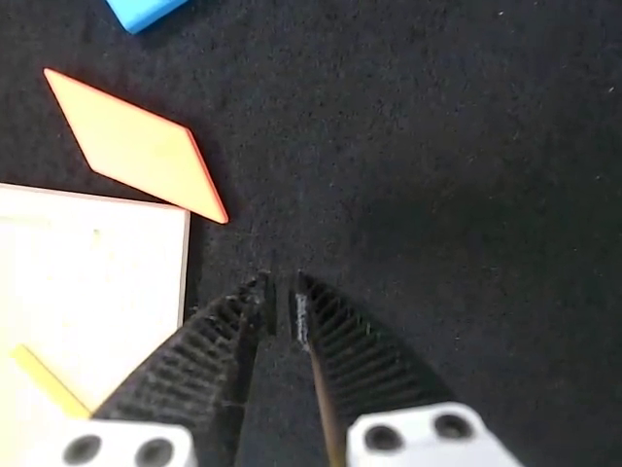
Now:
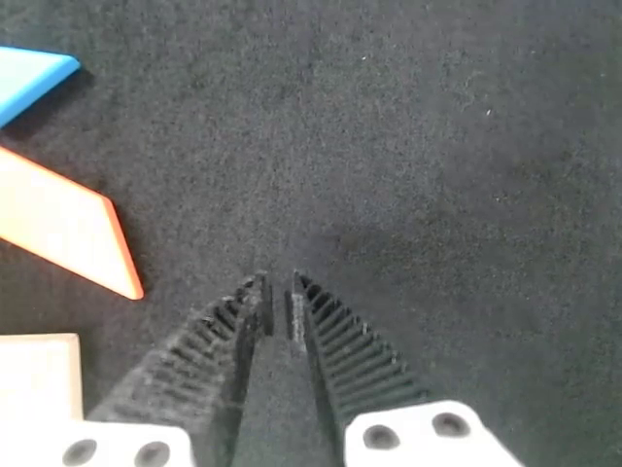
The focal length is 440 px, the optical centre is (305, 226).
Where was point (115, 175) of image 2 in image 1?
[236, 98]
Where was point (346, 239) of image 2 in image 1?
[443, 193]
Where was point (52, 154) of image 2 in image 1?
[180, 67]
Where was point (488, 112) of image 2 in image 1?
[608, 89]
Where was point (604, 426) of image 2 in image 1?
out of view
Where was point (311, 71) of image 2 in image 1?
[444, 19]
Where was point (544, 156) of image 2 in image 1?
out of view
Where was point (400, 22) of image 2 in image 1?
out of view
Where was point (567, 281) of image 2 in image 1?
out of view
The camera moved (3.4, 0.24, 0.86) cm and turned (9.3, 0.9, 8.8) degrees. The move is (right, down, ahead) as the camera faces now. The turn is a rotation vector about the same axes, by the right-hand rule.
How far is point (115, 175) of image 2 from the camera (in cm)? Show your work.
In image 1: (236, 98)
Lens distortion: small
With the camera's turn undone = (236, 98) rotated by (-9.3, -0.9, -8.8) degrees = (218, 184)
Shift in x = 218 - 115 = 103 px
Pixels from centre = 218 - 305 = -87 px
Depth = (focal length * move right - pixels from centre * move ahead) / shift = (440 * 3.4 - (-87) * 0.86) / 103 = (1496 - (-74.82)) / 103 = 1570.82 / 103 = 15.3 cm
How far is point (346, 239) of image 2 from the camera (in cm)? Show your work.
In image 1: (443, 193)
Lens distortion: small
With the camera's turn undone = (443, 193) rotated by (-9.3, -0.9, -8.8) degrees = (434, 244)
Shift in x = 434 - 346 = 88 px
Pixels from centre = 434 - 305 = 129 px
Depth = (focal length * move right - pixels from centre * move ahead) / shift = (440 * 3.4 - 129 * 0.86) / 88 = (1496 - 110.94) / 88 = 1385.06 / 88 = 15.7 cm
